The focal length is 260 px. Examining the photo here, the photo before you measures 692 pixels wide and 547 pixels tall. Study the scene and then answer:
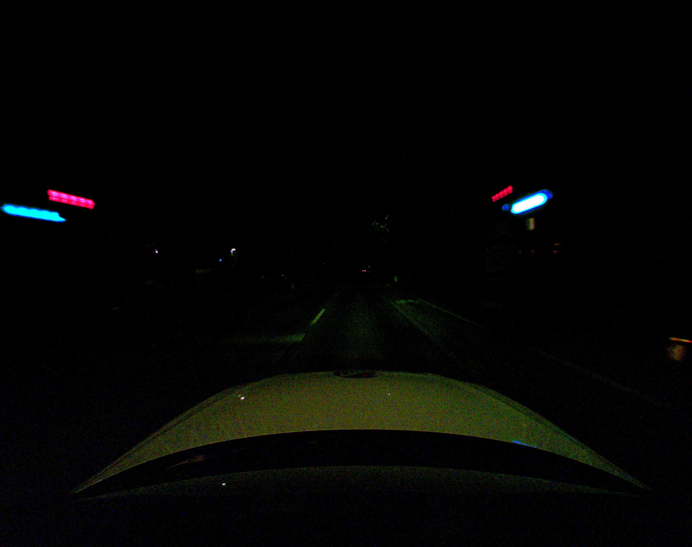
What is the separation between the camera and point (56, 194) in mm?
4381

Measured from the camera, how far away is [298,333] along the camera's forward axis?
633 cm

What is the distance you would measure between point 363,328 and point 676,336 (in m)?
5.69

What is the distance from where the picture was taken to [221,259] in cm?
4863

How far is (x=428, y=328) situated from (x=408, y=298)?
6306 millimetres

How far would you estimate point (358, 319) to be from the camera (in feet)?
27.1

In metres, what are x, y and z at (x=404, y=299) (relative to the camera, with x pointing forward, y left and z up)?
(12.27, -2.54, -1.27)

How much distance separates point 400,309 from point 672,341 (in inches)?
249

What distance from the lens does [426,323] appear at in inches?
270

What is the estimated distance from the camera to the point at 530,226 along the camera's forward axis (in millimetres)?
27153

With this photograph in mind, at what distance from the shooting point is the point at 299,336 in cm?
617

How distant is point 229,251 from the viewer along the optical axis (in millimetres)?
52802

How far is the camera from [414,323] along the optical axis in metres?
7.19

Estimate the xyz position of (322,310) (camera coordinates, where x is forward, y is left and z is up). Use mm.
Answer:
(10151, 1131, -1480)

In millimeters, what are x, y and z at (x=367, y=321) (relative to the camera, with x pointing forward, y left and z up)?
(7853, -513, -1475)
